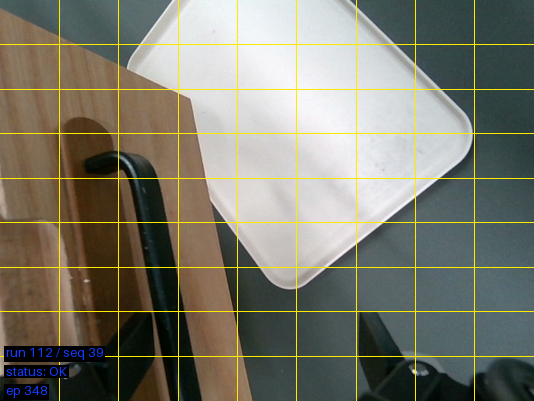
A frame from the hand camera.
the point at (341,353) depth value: 39.0 cm
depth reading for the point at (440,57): 33.6 cm
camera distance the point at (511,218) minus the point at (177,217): 10.0 cm
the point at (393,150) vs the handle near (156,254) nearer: The handle near (156,254)
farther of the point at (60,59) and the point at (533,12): The point at (533,12)
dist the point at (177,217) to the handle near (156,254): 7.5 cm
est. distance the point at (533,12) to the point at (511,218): 18.6 cm
